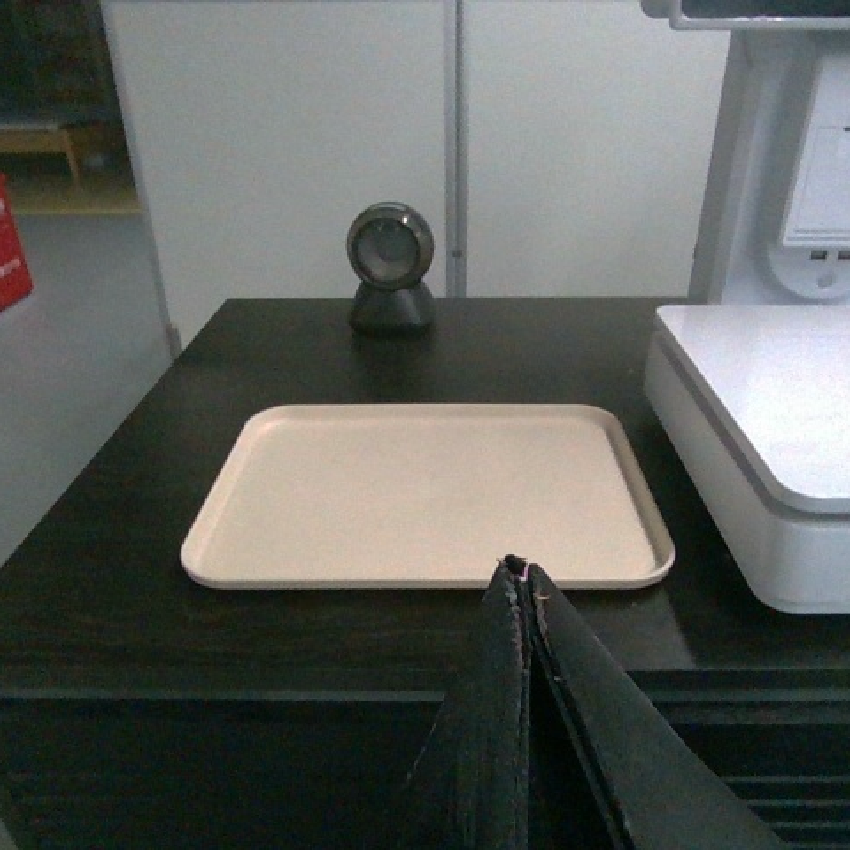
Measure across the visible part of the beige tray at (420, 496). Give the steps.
Physical size: about 30.8 cm
Edges: (208, 496), (650, 496)
Apparent size = 650 - 208 = 442 px
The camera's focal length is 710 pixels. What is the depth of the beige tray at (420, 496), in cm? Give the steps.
Depth = focal length * physical size / apparent size = 710 * 30.8 / 442 = 49.5 cm
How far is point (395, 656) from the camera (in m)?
0.39
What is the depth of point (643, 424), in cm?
59.9
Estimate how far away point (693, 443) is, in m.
0.49
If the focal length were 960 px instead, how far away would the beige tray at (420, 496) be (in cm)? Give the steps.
Depth = focal length * physical size / apparent size = 960 * 30.8 / 442 = 66.9 cm
